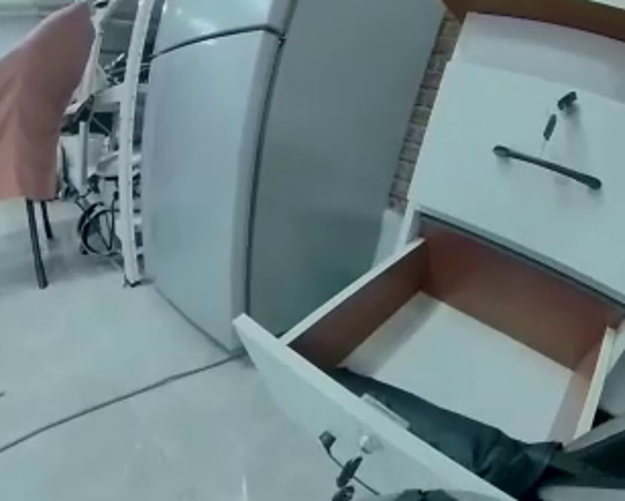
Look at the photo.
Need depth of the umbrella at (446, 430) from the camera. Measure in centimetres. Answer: Its depth is about 18.7 cm.
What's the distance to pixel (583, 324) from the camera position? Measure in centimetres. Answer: The camera is 26.7 cm from pixel (583, 324).
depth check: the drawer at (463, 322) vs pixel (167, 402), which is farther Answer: pixel (167, 402)
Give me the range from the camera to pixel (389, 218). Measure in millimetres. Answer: Somewhere near 1033 mm.
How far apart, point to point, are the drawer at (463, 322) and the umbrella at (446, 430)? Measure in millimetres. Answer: About 254 mm.
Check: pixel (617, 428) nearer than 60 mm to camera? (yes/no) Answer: no
